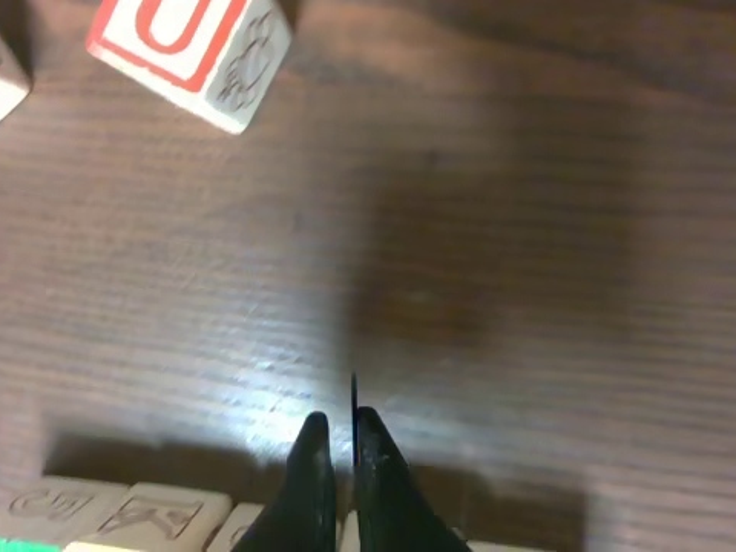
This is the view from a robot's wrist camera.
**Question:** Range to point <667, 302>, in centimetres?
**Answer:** Roughly 12.6 cm from the viewpoint.

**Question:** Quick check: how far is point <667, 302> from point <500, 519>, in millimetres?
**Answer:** About 68 mm, straight-line.

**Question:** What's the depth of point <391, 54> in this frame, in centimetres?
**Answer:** Somewhere near 12.8 cm.

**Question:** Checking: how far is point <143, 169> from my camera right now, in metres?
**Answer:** I'd estimate 0.134 m.

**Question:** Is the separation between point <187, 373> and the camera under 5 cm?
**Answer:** No

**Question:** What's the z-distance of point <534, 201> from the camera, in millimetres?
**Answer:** It's 127 mm away.

